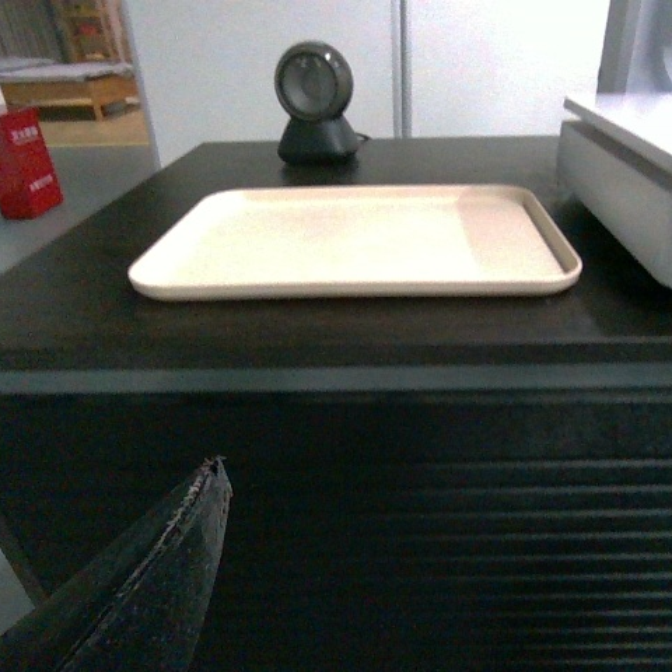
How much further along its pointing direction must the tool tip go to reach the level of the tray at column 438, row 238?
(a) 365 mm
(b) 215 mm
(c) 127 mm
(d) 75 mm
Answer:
a
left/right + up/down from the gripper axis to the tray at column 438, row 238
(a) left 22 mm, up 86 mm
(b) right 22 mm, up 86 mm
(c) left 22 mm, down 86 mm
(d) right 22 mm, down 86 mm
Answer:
d
